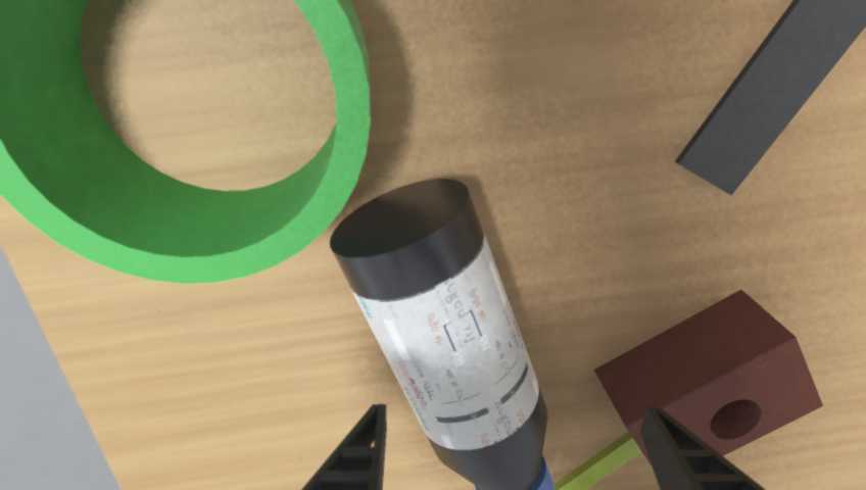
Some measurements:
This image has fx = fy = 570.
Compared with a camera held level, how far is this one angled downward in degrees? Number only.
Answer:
63
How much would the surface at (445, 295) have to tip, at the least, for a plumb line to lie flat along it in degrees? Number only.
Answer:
74
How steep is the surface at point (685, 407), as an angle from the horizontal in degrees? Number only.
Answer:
0
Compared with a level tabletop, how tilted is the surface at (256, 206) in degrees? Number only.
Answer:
90
